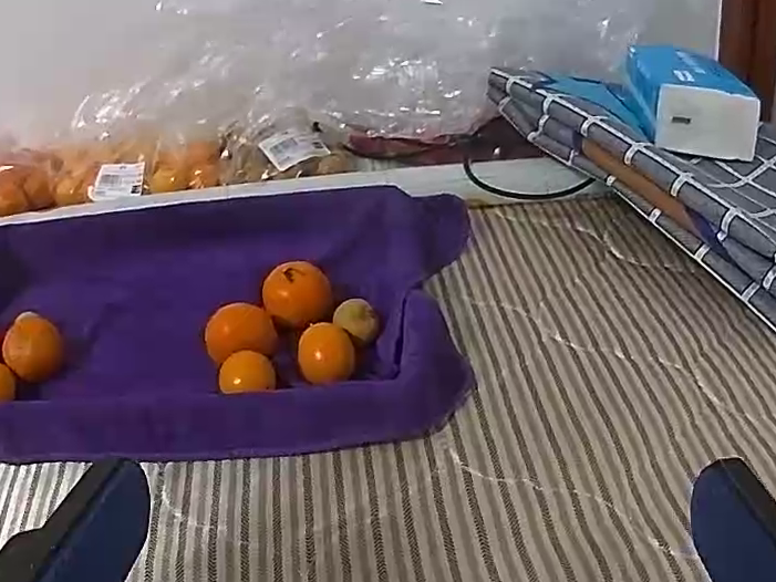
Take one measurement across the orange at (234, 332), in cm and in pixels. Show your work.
Actual size: about 4.2 cm
Endpoints: (203, 339), (273, 324)
Apparent size = sqrt((273 - 203)^2 + (339 - 324)^2) = 72 px
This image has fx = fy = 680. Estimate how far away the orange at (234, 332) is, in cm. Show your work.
Distance from the camera = focal length * actual size / apparent size = 680 * 4.2 / 72 = 39.7 cm
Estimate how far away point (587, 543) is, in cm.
29.1
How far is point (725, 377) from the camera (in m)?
0.371
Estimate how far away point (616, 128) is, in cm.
46.9
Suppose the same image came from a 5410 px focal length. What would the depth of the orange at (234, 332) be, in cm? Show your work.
Distance from the camera = focal length * actual size / apparent size = 5410 * 4.2 / 72 = 315.6 cm
